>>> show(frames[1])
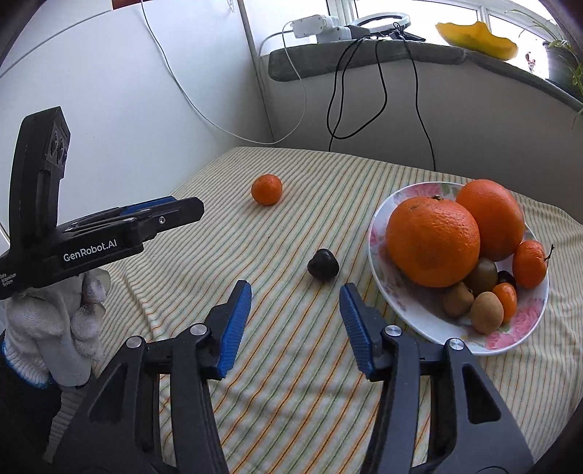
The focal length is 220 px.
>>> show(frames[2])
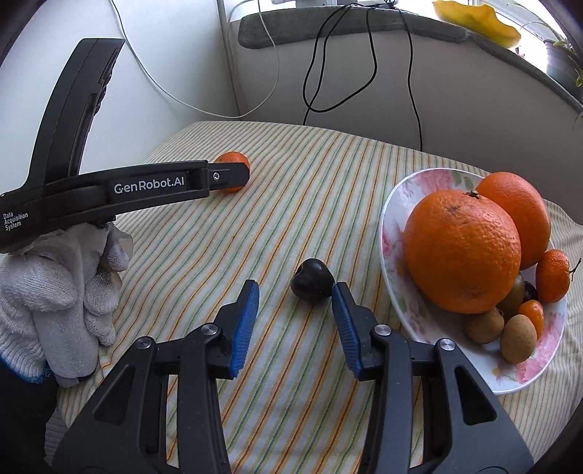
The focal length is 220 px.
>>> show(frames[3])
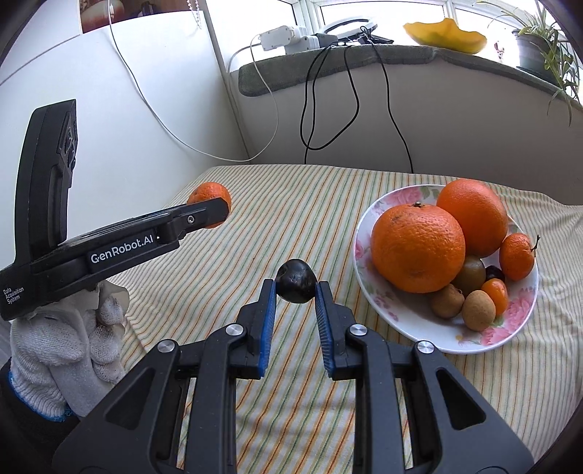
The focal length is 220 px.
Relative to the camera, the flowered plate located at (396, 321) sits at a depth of 120 millimeters.
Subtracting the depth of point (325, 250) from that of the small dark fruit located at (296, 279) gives -104 millimeters.
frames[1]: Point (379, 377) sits 61 millimeters from the camera.
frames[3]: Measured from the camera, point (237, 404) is 121 millimeters away.
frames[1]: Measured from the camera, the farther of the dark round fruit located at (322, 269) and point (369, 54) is point (369, 54).
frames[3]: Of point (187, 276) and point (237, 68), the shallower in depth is point (187, 276).
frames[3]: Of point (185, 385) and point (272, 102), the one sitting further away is point (272, 102).
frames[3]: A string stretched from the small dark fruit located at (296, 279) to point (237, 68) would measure 541 millimeters.
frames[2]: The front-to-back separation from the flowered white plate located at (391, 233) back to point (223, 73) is 259 millimeters.
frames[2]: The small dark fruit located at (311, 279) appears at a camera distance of 122 millimeters.
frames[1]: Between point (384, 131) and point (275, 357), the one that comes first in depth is point (275, 357).
